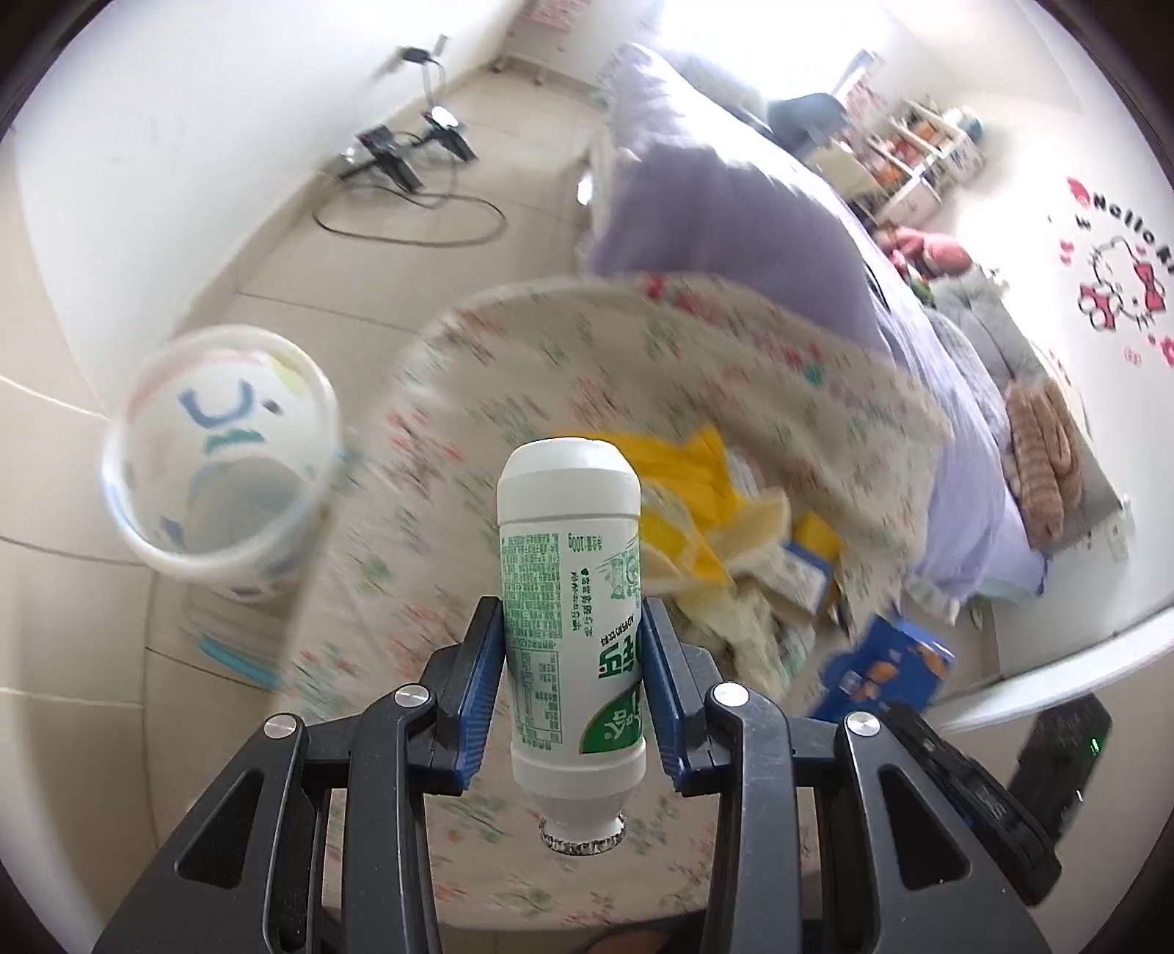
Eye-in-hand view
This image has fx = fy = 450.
Query: Give the pixel coordinates of a floral cloth.
Result: column 513, row 352
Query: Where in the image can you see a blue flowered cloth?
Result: Blue flowered cloth not visible
Query: Where in the image can you see the green label?
Result: column 569, row 557
